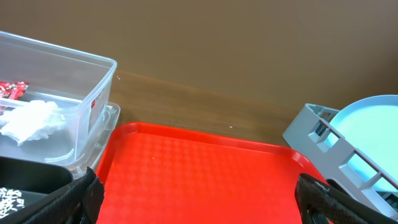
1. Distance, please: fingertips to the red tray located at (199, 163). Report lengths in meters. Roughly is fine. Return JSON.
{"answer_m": 0.26}
